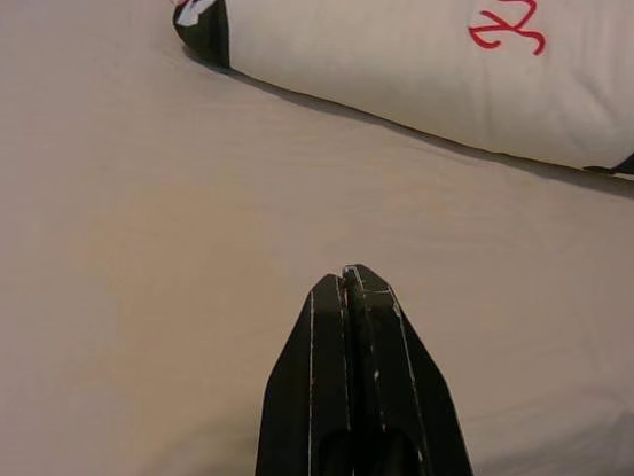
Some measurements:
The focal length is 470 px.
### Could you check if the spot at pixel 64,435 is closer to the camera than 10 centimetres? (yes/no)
No

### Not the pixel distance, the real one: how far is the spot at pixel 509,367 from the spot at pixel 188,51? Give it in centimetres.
35.4 centimetres

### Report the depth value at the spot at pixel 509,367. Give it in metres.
0.250 metres

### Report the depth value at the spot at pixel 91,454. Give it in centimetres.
21.9 centimetres

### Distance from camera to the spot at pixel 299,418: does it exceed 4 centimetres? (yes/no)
Yes

